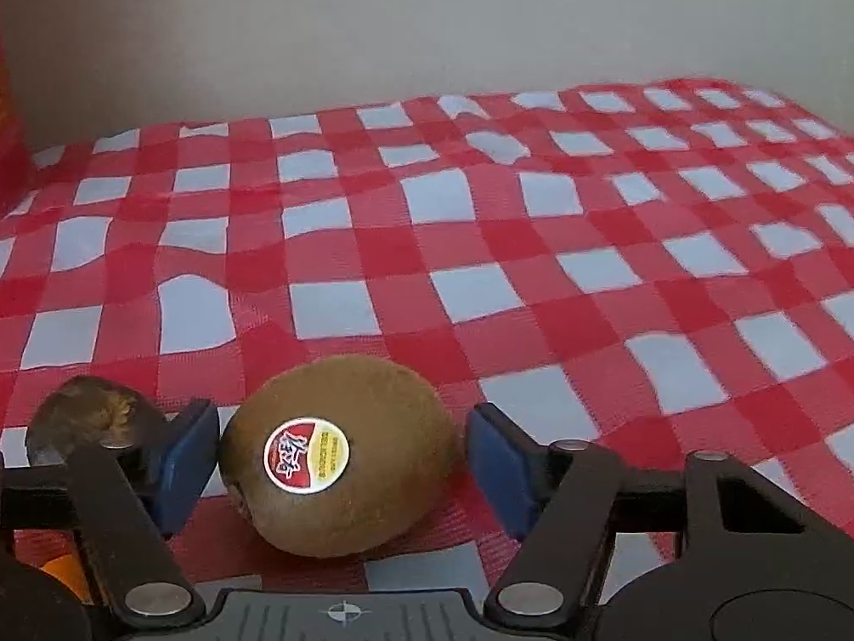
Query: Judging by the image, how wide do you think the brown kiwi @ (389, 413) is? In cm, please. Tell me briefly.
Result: I'd put it at 5.3 centimeters.
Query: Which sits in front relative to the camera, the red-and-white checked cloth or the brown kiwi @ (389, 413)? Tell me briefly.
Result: The brown kiwi is in front.
